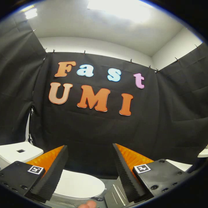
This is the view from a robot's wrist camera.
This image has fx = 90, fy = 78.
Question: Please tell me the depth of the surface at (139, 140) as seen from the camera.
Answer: The camera is 1.23 meters from the surface at (139, 140).

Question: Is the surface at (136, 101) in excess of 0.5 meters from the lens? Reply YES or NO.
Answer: YES

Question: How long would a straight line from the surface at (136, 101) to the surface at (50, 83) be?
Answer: The distance is about 1.34 meters.

